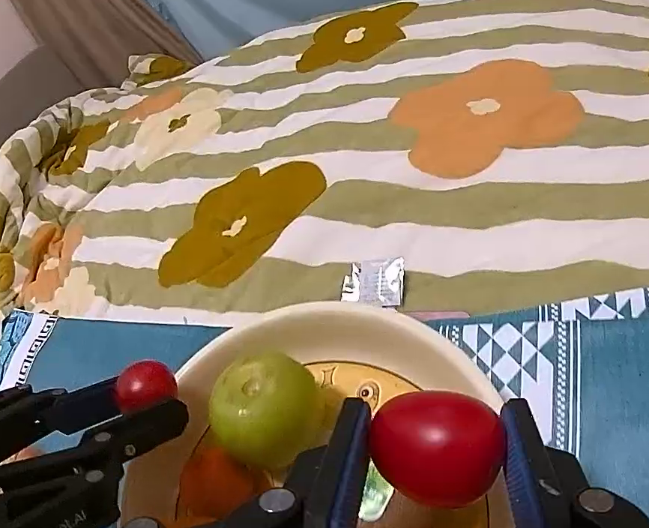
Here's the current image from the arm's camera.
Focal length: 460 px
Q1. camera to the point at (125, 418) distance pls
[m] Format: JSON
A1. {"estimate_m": 0.178}

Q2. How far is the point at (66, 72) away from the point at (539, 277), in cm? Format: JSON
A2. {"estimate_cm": 181.0}

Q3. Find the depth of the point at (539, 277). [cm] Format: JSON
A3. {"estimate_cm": 42.5}

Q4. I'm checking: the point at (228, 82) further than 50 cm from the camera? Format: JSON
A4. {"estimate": true}

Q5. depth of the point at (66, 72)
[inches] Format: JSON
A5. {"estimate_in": 58.3}

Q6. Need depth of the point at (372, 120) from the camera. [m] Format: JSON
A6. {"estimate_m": 0.708}

